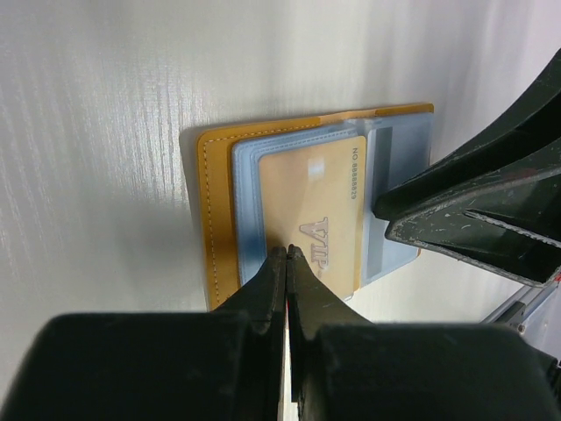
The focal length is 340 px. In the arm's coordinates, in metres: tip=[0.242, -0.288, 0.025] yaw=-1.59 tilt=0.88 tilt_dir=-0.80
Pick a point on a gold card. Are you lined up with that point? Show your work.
Gold card: pixel (312, 184)
Where the gripper would land, going straight down: (266, 244)
Gap right in the picture ≈ 0.017 m
Gap up in the picture ≈ 0.028 m
Picture right, in the arm's axes = (cos(yaw), sin(yaw)) = (cos(-1.59), sin(-1.59)) = (-0.019, -1.000)
Picture up, in the arm's axes = (-sin(yaw), cos(yaw)) = (1.000, -0.019)
Move = gap right × picture right + gap up × picture up = 0.017 × (-0.019, -1.000) + 0.028 × (1.000, -0.019) = (0.028, -0.018) m
New position = tip + move = (0.242, -0.288) + (0.028, -0.018) = (0.270, -0.306) m
Distance to move = √(0.028² + (-0.018)²) = 0.033 m
Lined up (within 0.02 m)? 0.033 ≥ 0.02, so no
